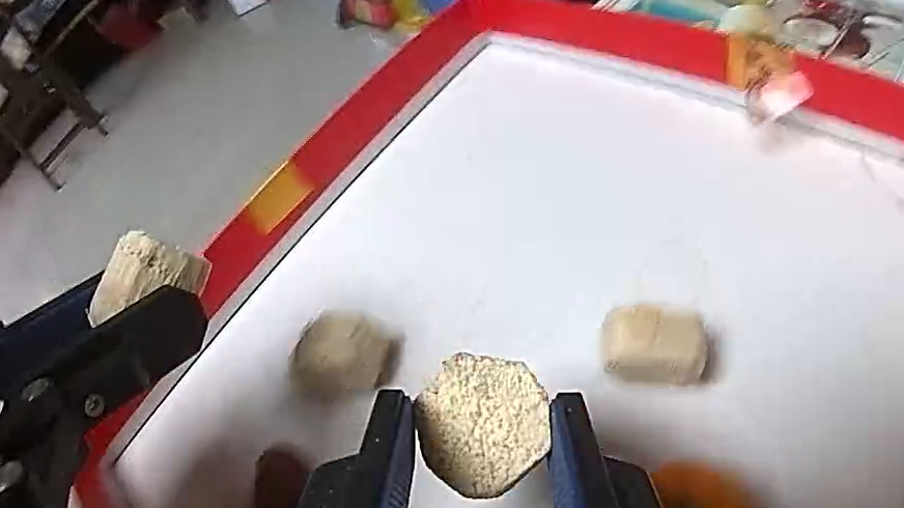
Can I get the width of the beige fruit chunk at (651, 345) in cm?
=> 1.8 centimetres.
how far away is the beige fruit chunk at (651, 345) from the camera in this shot
(A) 14.3 centimetres
(B) 8.5 centimetres
=> A
